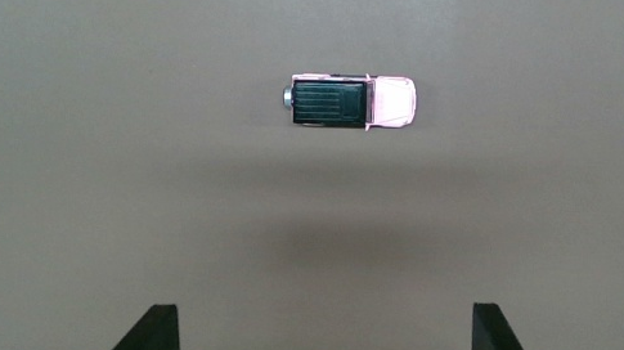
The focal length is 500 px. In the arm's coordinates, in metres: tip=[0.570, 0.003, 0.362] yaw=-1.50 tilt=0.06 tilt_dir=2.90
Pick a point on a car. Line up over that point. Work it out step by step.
Car: pixel (341, 101)
Spot straight below the gripper: (354, 133)
Gap right in the image ≈ -0.010 m
Gap up in the image ≈ 0.039 m
Image right, in the arm's axes = (cos(yaw), sin(yaw)) = (cos(-1.50), sin(-1.50)) = (0.071, -0.997)
Image up, in the arm's axes = (-sin(yaw), cos(yaw)) = (0.997, 0.071)
Move = gap right × image right + gap up × image up = -0.010 × (0.071, -0.997) + 0.039 × (0.997, 0.071) = (0.038, 0.013) m
Target = tip + move = (0.570, 0.003) + (0.038, 0.013) = (0.608, 0.016) m
Length of the move = √(0.038² + 0.013²) = 0.040 m
Lined up to begin with (within 0.02 m)? 0.040 ≥ 0.02, so no
